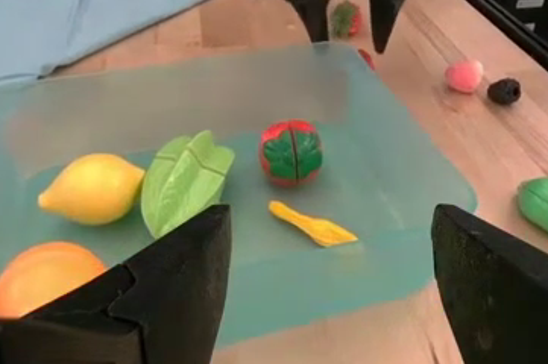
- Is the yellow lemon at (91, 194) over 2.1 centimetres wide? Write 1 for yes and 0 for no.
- 1
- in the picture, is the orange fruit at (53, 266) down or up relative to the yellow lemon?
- down
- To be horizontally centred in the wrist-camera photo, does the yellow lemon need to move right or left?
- right
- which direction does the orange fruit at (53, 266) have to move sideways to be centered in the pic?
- right
